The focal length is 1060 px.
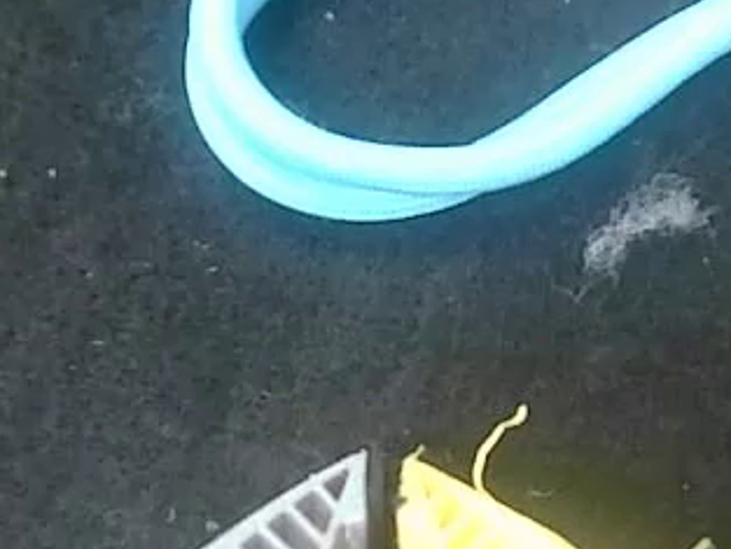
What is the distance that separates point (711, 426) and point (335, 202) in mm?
56

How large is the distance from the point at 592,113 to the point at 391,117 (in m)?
0.027

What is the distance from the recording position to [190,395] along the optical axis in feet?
0.448

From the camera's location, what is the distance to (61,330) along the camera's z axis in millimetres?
138

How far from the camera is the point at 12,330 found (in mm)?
138

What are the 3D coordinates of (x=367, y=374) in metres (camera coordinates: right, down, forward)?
(0.000, 0.013, 0.136)

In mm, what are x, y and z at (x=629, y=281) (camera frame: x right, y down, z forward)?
(34, 1, 136)

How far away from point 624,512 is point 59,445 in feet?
0.235

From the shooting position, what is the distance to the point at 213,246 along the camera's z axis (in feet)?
0.455

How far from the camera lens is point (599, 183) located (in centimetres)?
13.8

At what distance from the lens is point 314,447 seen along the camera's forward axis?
13.5 centimetres

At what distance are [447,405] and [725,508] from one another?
38 mm

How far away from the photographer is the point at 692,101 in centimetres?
13.8

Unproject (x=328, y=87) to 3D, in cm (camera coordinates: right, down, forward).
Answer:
(-0.5, -2.4, 14.0)

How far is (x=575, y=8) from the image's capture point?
0.461ft

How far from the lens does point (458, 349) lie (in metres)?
0.136

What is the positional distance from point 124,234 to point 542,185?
2.11 inches

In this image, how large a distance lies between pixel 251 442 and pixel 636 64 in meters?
0.067
